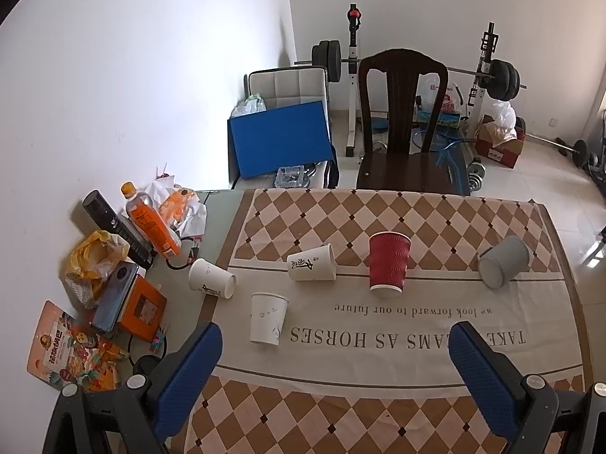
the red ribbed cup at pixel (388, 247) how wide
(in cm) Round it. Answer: 7 centimeters
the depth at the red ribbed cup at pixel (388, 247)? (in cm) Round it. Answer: 52 centimeters
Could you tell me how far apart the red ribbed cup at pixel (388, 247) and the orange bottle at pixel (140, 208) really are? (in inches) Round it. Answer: 21 inches
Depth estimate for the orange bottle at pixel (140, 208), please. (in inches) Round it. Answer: 19 inches
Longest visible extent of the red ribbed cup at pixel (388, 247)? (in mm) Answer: 133 millimeters
